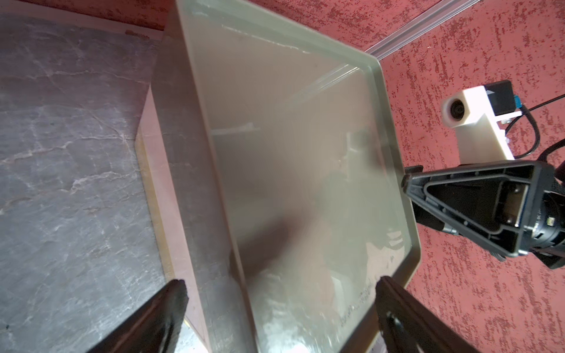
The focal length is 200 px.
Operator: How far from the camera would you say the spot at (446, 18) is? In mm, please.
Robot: 453 millimetres
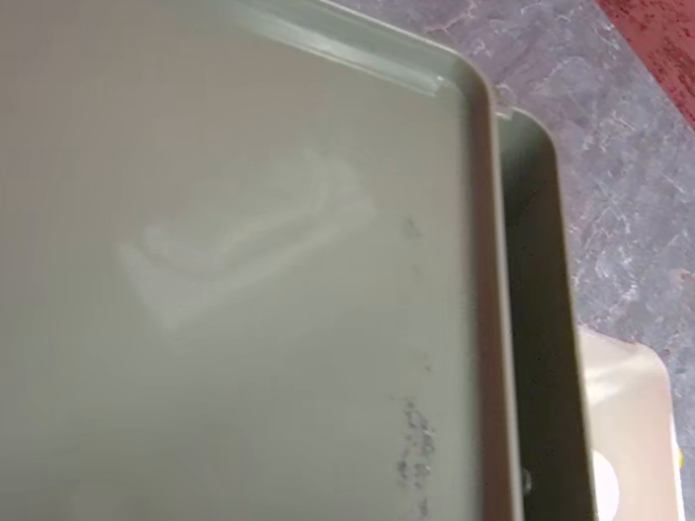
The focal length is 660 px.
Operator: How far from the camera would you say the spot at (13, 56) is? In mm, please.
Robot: 150 millimetres
